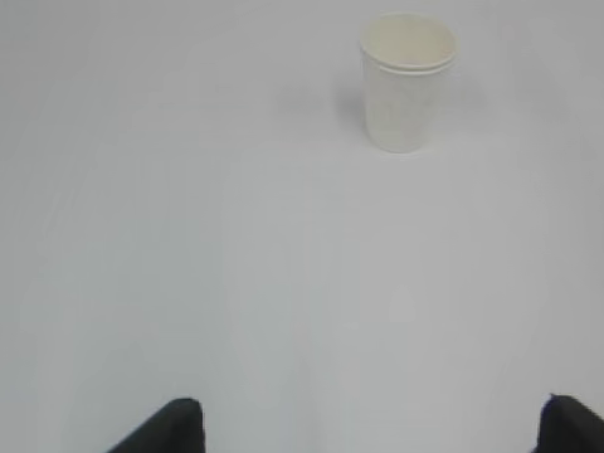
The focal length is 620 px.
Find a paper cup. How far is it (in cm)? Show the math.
Position in the image: (408, 49)
Edges: (365, 83), (443, 83)
Size in pixels = 443 − 365 = 78 px
Physical size ≈ 5.9 cm
Distance = focal length × physical size ÷ size in pixels = 620 × 5.9 ÷ 78 = 46.9 cm
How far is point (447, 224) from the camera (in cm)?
47.1
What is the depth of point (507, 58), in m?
0.602
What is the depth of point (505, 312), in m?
0.425
